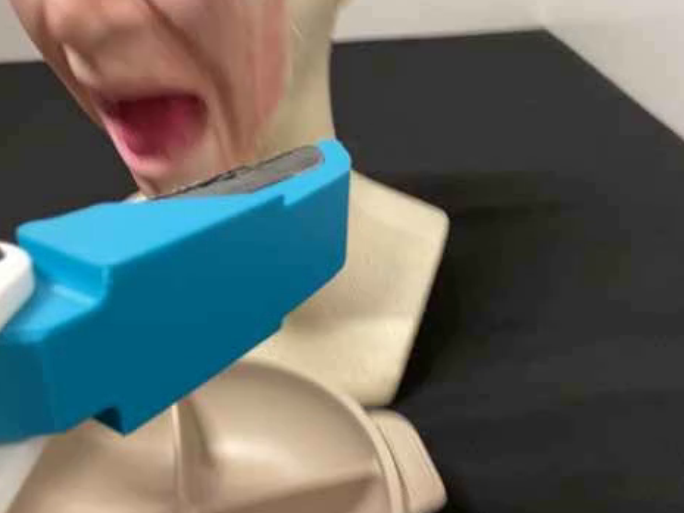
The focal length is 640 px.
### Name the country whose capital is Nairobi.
Kenya

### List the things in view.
A mannequin head, a divided dish, a blue gripper part, a black surface and a pale wall are in view.

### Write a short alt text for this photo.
A blue gripper finger in front of an open-mouthed mannequin head, with a tan divided dish below.

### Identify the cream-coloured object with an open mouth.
It is a mannequin head with a realistic-looking face.

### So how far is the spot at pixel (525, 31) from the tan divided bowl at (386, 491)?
Best guess: 36.4 inches.

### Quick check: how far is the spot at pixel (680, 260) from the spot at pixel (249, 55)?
Estimated: 14.2 inches.

